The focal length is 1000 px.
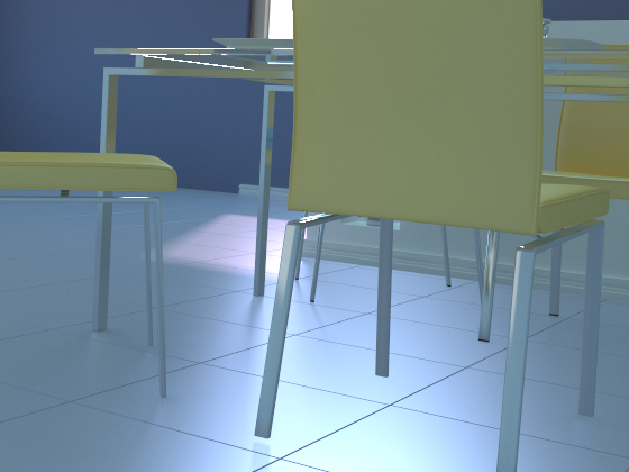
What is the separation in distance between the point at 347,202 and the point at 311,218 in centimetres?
12

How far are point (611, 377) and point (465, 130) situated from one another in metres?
0.89

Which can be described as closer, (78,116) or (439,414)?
(439,414)

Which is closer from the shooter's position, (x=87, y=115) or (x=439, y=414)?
(x=439, y=414)

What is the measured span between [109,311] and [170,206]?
9.25 ft

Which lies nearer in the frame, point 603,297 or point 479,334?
point 479,334

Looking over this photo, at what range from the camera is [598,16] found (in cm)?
509

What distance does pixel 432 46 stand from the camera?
1.31m

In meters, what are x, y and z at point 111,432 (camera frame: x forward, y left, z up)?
(1.44, 0.29, -0.28)

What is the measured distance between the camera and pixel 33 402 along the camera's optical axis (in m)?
1.55

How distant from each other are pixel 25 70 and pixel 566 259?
16.7 feet

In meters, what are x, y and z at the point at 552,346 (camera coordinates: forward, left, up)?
(2.25, -0.52, -0.24)

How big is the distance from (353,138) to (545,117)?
1.77 metres

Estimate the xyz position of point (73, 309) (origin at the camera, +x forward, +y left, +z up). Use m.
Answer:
(2.29, 0.56, -0.17)

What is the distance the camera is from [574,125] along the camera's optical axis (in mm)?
2506

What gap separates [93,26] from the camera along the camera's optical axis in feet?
22.0

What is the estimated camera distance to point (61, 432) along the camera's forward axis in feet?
4.66

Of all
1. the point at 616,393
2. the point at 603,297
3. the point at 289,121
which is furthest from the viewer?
the point at 289,121

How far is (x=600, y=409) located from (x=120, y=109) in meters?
5.31

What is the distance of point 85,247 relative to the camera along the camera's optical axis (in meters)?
3.34

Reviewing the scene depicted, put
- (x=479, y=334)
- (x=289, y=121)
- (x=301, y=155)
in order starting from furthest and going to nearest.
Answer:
1. (x=289, y=121)
2. (x=479, y=334)
3. (x=301, y=155)

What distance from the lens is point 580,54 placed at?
1522 millimetres

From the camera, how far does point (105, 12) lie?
21.8 ft
